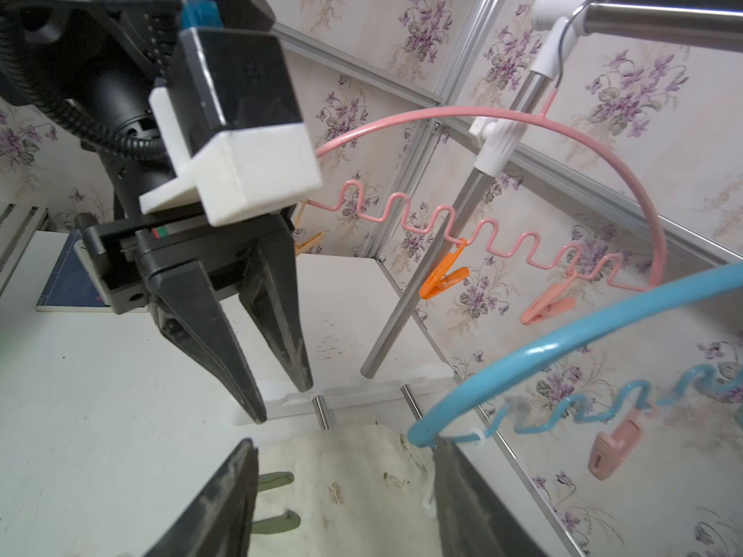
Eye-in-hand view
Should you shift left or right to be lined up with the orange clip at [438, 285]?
For the orange clip at [438, 285], it's right.
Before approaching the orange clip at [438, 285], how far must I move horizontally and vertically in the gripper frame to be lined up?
Go 10.8 centimeters right and 7.8 centimeters down.
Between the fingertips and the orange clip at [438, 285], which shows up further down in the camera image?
In the camera image, the fingertips appear further down.
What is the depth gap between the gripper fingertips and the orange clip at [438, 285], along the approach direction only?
About 25.1 centimeters along the axis.
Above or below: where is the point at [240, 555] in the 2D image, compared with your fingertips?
In the 2D image, the point at [240, 555] is below the fingertips.
